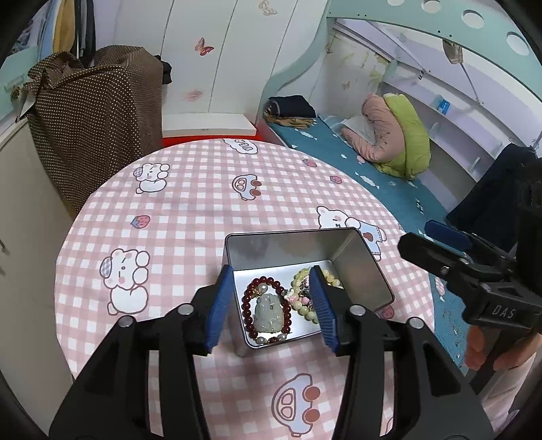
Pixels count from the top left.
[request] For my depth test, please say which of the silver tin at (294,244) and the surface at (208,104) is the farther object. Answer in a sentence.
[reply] Of the silver tin at (294,244) and the surface at (208,104), the one sitting further away is the surface at (208,104).
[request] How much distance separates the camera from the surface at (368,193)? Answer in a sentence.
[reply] Looking through the camera, the surface at (368,193) is about 16.4 inches away.
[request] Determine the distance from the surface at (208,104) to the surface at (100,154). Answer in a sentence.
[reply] distance from the surface at (208,104) to the surface at (100,154) is roughly 37.5 inches
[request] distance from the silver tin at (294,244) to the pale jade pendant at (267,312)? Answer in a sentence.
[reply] The silver tin at (294,244) and the pale jade pendant at (267,312) sit about 2.9 inches from each other.
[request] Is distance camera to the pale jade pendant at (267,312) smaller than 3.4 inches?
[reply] No.
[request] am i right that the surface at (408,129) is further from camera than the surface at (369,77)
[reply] No.
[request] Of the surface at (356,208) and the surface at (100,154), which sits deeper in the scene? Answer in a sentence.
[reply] Between the surface at (356,208) and the surface at (100,154), the one lying at greater depth is the surface at (100,154).
